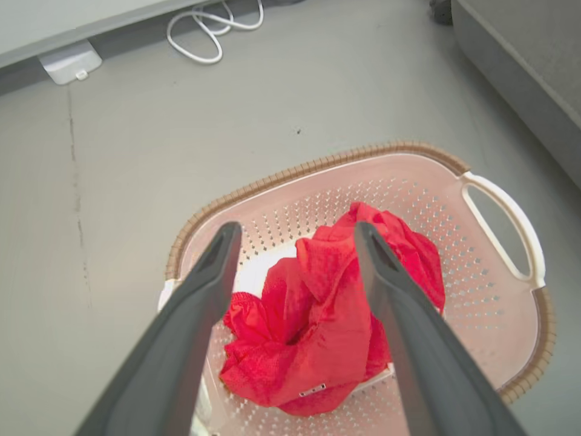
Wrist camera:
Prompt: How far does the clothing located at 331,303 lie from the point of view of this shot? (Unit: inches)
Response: Approximately 8.5 inches.

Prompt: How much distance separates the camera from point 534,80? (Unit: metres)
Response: Approximately 0.357 metres.

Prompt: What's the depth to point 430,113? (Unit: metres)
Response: Approximately 0.484 metres.

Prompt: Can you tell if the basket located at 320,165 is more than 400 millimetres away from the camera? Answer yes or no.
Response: No.

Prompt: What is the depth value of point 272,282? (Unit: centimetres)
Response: Approximately 30.7 centimetres.

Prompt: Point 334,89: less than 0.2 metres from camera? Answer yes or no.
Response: No.

